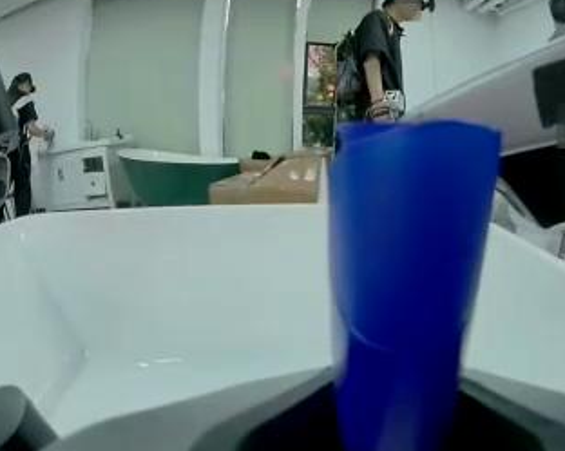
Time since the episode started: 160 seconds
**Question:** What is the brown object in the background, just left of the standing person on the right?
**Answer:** It is a cardboard box.

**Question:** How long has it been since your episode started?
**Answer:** It has been 160 seconds since the episode started.

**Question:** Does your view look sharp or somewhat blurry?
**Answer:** Somewhat blurry.

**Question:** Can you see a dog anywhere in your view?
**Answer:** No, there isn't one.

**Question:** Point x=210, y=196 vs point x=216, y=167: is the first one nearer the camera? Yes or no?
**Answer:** yes

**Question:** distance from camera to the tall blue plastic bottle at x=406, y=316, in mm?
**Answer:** Its depth is about 64 millimeters.

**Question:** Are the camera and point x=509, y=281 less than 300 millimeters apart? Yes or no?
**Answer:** no

